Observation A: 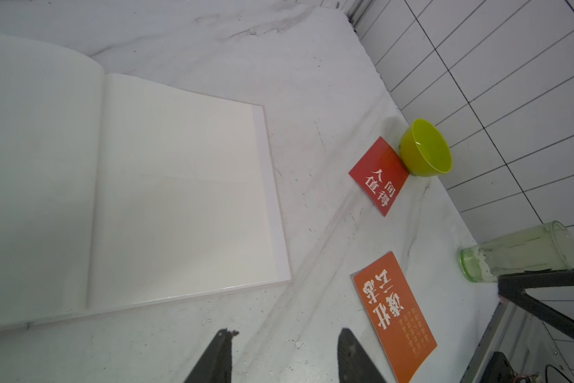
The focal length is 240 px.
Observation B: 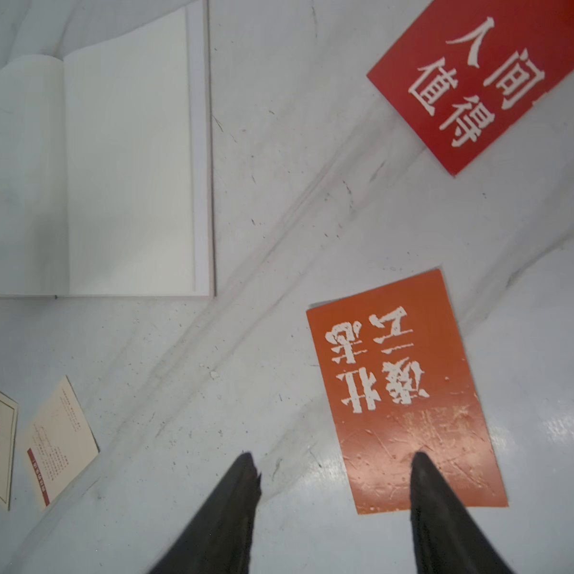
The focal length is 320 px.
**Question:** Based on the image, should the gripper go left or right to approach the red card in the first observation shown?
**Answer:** right

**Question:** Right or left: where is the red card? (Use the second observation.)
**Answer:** right

